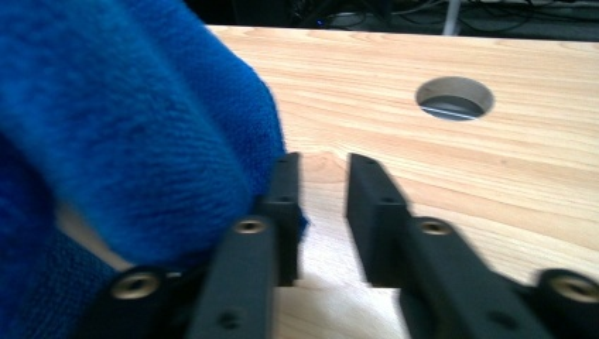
I'd like the distance from the camera to the table near (x=495, y=184). I need it in mm. Roughly is fine. Reply in plain English.
The camera sees the table near (x=495, y=184) at a depth of 163 millimetres.

How far away from the viewer does the surface at (x=430, y=154) sit, in mm? Roughly is fine. Reply in plain English.
The image puts the surface at (x=430, y=154) at a depth of 184 millimetres.

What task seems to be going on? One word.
Grasping

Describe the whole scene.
A dark two-fingered gripper reaches over a light wood-grain tabletop, with fuzzy blue fabric on the left. A round hole is set into the table toward the upper right. Behind the table's far edge, it is dark and some cables are visible.

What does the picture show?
It shows a black gripper above a wooden table beside a piece of soft blue fabric.

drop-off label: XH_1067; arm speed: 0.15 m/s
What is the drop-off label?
The drop-off label is XH_1067.

depth of the surface at (x=452, y=120)
I need it in mm. Roughly is fine. Reply in plain English.
The distance between the camera and the surface at (x=452, y=120) comes out to 202 millimetres.

